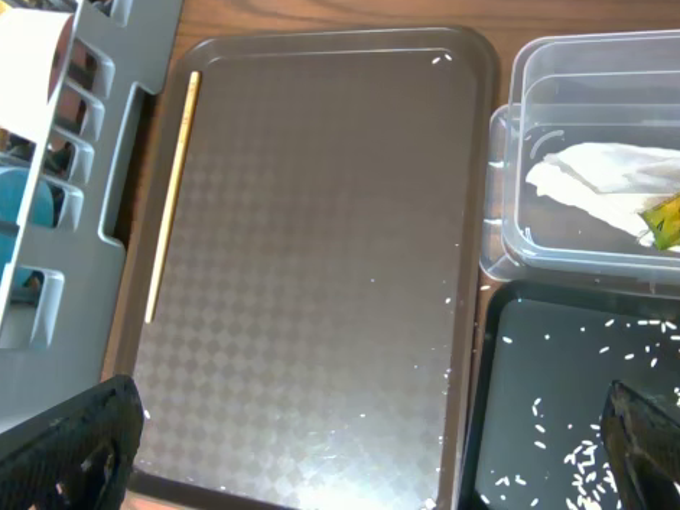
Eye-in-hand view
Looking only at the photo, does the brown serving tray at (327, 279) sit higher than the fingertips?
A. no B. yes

B

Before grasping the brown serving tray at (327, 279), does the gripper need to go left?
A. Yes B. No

A

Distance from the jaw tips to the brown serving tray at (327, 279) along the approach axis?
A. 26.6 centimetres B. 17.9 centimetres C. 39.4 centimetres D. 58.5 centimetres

A

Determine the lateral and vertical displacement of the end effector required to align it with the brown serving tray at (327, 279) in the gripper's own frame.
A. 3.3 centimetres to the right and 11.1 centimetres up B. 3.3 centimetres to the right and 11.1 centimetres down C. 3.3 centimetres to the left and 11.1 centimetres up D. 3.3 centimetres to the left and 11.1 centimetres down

D

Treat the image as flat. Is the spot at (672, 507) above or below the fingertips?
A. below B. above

A

